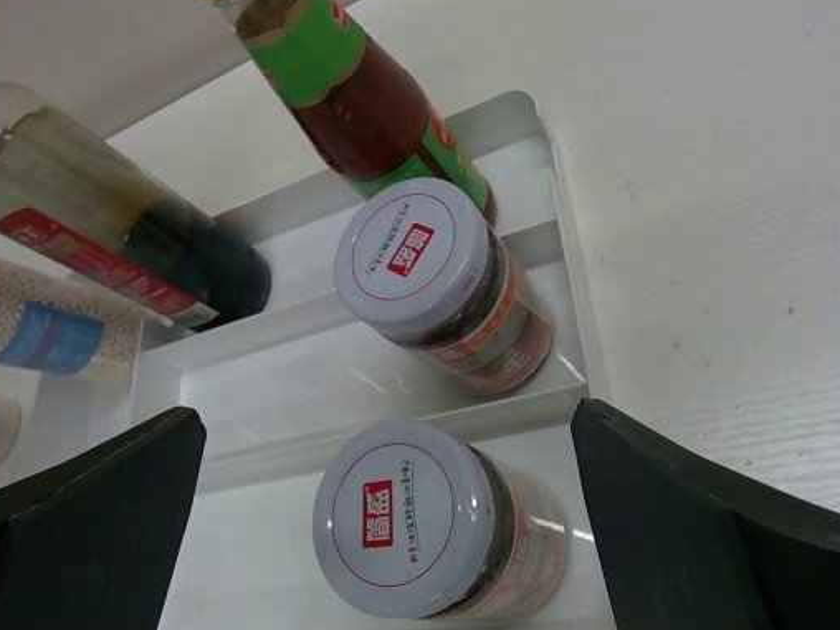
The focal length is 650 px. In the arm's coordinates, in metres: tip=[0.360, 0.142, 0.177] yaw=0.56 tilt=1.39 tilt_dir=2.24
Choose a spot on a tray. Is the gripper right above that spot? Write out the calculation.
Tray: pixel (285, 384)
Going straight down, the gripper lands at: (585, 529)
Gap right in the picture ~ -0.158 m
Gap up in the picture ~ 0.098 m
Picture right, in the arm's axes = (cos(yaw), sin(yaw)) = (cos(0.56), sin(0.56)) = (0.847, 0.531)
Picture up, in the arm's axes = (-sin(yaw), cos(yaw)) = (-0.531, 0.847)
Move = gap right * picture right + gap up * picture up = -0.158 * (0.847, 0.531) + 0.098 * (-0.531, 0.847) = (-0.186, -0.001) m
Goal = tip + move = (0.360, 0.142) + (-0.186, -0.001) = (0.174, 0.141) m
Distance to move = sqrt((-0.186)**2 + (-0.001)**2) = 0.186 m
Lined up (within 0.02 m)? 0.186 >= 0.02, so no
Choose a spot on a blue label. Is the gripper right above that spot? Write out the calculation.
Blue label: pixel (53, 339)
Going straight down, the gripper lands at: (585, 529)
Gap right in the picture ~ -0.278 m
Gap up in the picture ~ 0.126 m
Picture right, in the arm's axes = (cos(yaw), sin(yaw)) = (cos(0.56), sin(0.56)) = (0.847, 0.531)
Picture up, in the arm's axes = (-sin(yaw), cos(yaw)) = (-0.531, 0.847)
Move = gap right * picture right + gap up * picture up = -0.278 * (0.847, 0.531) + 0.126 * (-0.531, 0.847) = (-0.302, -0.041) m
Goal = tip + move = (0.360, 0.142) + (-0.302, -0.041) = (0.058, 0.101) m
Distance to move = sqrt((-0.302)**2 + (-0.041)**2) = 0.305 m
Lined up (within 0.02 m)? 0.305 >= 0.02, so no
